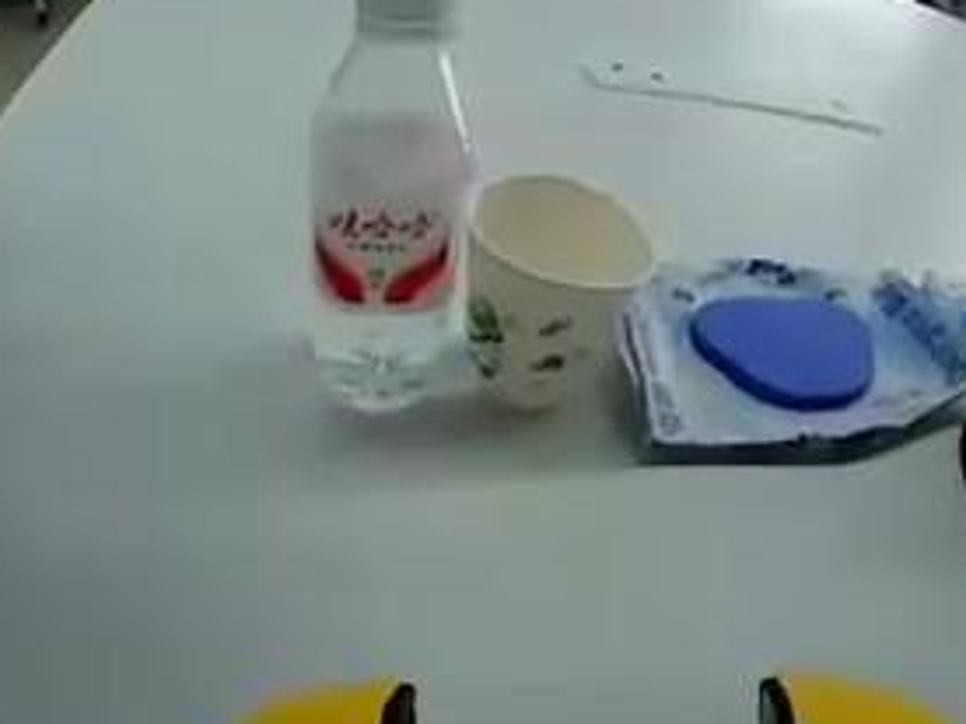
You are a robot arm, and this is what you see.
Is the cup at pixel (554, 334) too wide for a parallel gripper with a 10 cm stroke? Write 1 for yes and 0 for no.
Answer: 0
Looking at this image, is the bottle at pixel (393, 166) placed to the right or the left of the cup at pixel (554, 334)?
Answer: Left.
